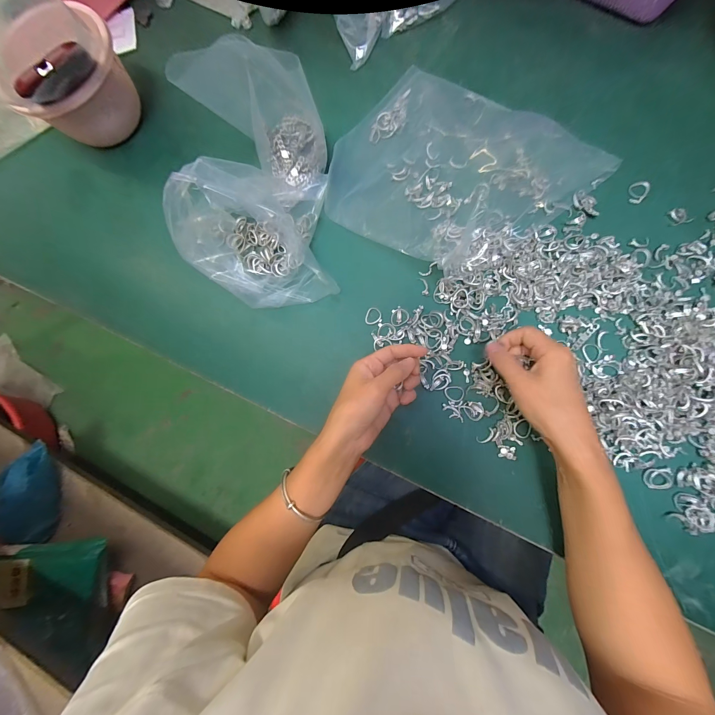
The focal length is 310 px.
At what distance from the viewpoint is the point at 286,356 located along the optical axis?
15.18 inches

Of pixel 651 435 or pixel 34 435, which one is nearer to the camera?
pixel 651 435

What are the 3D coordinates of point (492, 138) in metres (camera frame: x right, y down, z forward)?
(0.169, -0.273, 0.388)

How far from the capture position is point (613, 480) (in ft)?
0.819

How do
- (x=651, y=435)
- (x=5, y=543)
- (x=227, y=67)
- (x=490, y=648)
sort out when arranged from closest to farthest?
(x=490, y=648)
(x=227, y=67)
(x=651, y=435)
(x=5, y=543)

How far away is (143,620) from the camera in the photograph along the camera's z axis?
8.50 inches

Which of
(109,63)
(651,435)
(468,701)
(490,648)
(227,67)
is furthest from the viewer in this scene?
(109,63)

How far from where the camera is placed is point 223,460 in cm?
118.1

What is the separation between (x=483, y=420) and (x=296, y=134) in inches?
15.79

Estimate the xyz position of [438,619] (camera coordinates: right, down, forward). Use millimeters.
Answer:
(54, 174, 206)

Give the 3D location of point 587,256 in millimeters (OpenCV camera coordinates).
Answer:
(263, -115, 355)

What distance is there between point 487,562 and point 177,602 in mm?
384

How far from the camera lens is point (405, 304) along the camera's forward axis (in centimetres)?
37.3

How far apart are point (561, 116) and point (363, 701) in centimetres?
58.3

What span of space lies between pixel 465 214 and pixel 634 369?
0.836ft

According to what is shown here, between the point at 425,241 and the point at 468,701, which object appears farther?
the point at 425,241

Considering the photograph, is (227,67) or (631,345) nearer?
(227,67)

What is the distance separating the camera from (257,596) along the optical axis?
30.7cm

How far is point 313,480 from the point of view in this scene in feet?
0.952

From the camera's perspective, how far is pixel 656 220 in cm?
35.7

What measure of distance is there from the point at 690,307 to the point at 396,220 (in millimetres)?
339

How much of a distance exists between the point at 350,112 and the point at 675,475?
0.562 metres

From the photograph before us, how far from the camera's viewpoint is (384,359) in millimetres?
327
